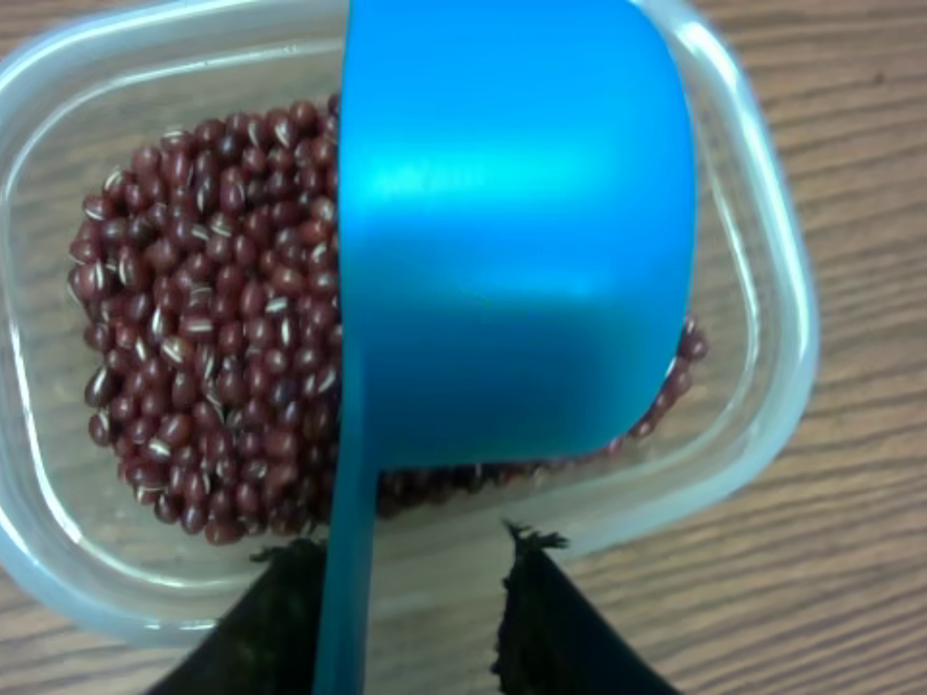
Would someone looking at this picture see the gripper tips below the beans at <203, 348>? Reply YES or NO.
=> YES
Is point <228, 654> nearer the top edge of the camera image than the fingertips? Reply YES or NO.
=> NO
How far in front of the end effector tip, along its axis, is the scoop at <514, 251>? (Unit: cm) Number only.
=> 0.6
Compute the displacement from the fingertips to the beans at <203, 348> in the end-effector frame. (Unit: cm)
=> 4.7 left, then 1.6 up, then 4.5 forward
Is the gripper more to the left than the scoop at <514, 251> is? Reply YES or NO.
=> YES
